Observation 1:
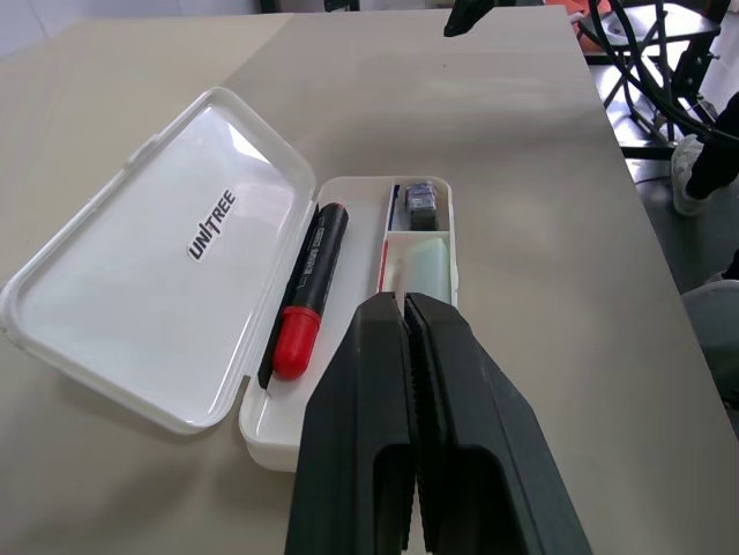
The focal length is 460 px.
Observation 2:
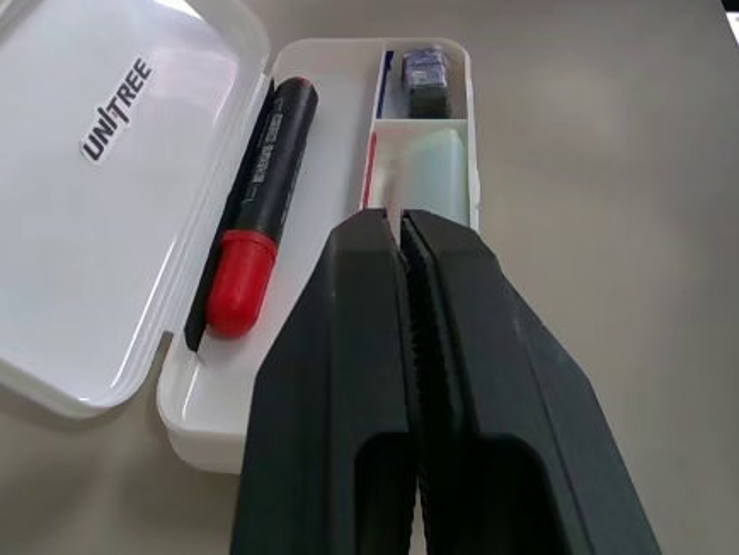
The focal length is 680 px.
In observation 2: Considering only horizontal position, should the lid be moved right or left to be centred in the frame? right
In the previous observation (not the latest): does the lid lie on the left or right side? left
